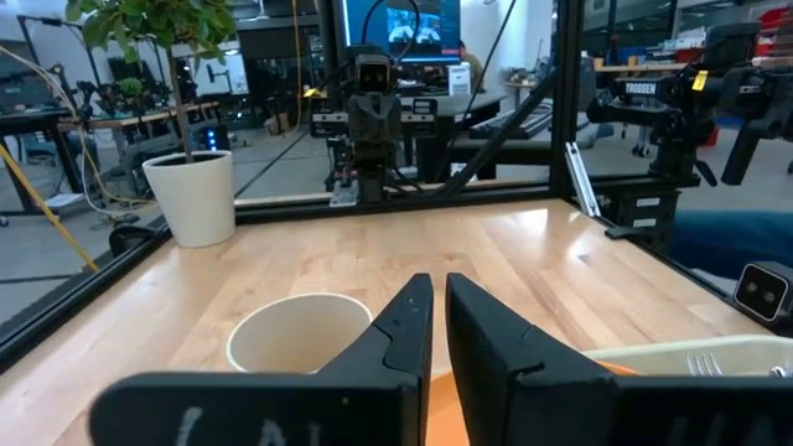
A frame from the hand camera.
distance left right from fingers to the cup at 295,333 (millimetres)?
80 mm to the left
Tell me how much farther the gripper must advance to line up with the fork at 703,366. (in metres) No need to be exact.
0.17 m
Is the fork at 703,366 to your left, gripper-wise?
no
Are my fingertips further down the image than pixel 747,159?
yes
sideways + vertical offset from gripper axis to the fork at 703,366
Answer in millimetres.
236 mm to the right / 161 mm down
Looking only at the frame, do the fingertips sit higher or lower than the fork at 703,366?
higher
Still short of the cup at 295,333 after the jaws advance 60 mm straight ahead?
yes
